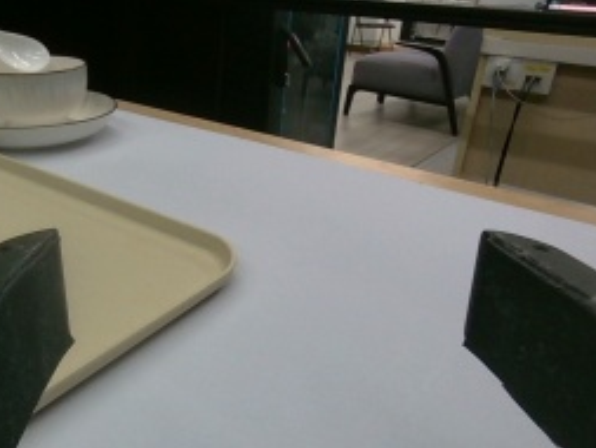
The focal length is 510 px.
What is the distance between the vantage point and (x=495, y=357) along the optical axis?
0.10m

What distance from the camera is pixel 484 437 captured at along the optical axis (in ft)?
0.68

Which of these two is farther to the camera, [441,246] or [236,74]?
[236,74]

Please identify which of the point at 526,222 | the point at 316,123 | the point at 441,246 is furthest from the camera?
the point at 316,123

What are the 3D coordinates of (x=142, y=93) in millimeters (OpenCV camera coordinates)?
(-420, -352, 1350)

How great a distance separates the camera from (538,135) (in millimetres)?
1460

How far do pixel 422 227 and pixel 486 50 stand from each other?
1.23 metres

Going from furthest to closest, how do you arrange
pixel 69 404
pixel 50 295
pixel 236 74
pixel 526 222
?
pixel 236 74
pixel 526 222
pixel 69 404
pixel 50 295

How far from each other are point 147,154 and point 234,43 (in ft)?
3.36

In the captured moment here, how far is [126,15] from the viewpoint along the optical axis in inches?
49.49

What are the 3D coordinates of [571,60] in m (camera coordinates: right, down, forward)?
(0.671, -0.406, 1.364)

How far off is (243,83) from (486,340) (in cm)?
145.6

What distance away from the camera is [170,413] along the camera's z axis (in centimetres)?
20.2

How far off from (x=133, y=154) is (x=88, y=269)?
23.2 cm

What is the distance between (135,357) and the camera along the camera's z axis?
23.1 centimetres

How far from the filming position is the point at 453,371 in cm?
24.3

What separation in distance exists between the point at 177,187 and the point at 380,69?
2.85 m

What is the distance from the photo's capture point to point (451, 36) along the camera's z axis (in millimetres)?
2917

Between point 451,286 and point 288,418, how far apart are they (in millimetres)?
147

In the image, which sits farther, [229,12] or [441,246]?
[229,12]

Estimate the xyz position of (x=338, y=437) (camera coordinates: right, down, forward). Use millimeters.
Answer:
(15, 84, 201)

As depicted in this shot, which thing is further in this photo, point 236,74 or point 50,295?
point 236,74

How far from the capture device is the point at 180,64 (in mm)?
1386
